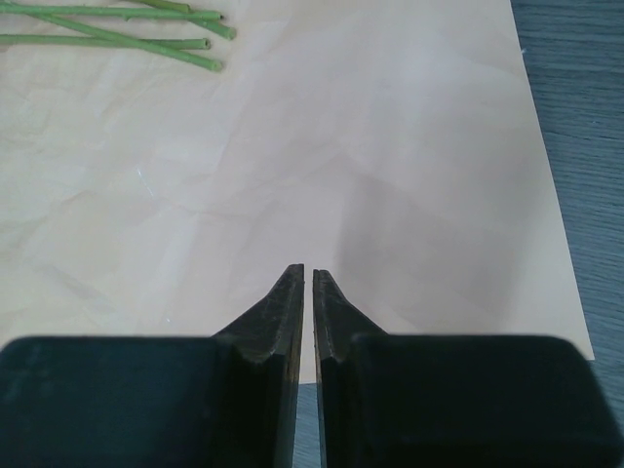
The estimated depth of the spot at x=340, y=259 from the camera is 0.216 meters.
The camera is separated from the spot at x=46, y=255 by 0.273 meters.
Seen from the camera, of the spot at x=189, y=354 and the spot at x=244, y=36 the further one is the spot at x=244, y=36.
The estimated depth of the spot at x=397, y=353 from the camera is 0.033 meters.
The vector from the spot at x=449, y=226 to the spot at x=189, y=354 has a length of 0.185 meters.
